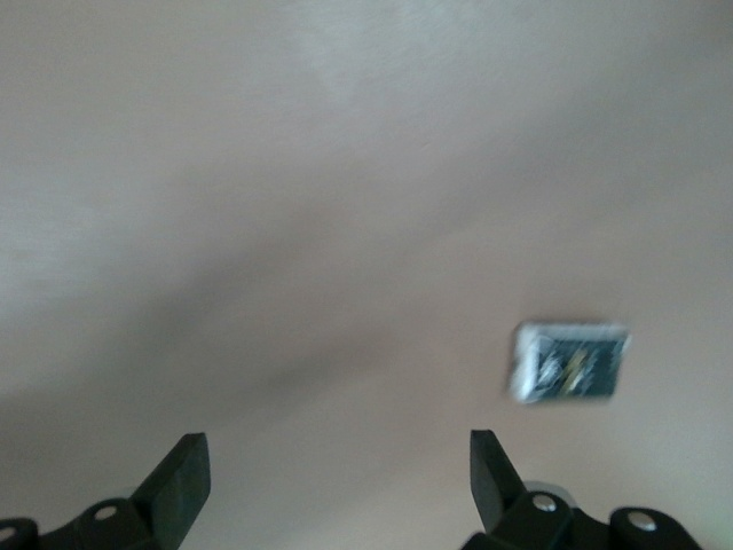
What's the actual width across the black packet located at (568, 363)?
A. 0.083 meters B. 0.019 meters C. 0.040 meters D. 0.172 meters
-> A
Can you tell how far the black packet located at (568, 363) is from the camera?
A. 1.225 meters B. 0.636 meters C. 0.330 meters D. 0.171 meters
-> C
